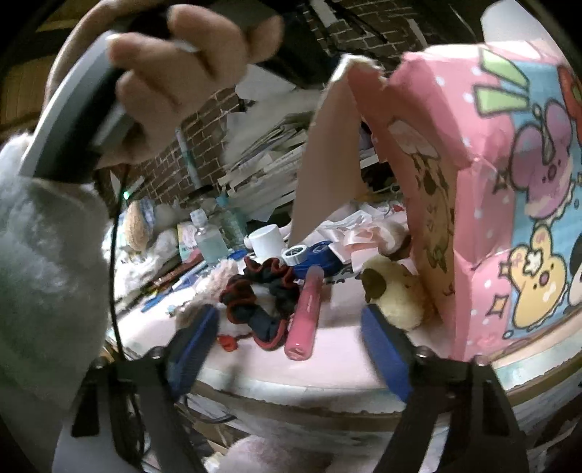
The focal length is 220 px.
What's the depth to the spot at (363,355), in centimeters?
about 11.2 cm
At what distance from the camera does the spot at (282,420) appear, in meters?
about 0.105 m
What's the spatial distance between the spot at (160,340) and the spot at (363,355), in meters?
about 0.216 m
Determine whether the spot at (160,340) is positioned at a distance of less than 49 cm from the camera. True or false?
true
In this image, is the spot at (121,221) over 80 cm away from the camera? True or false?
false
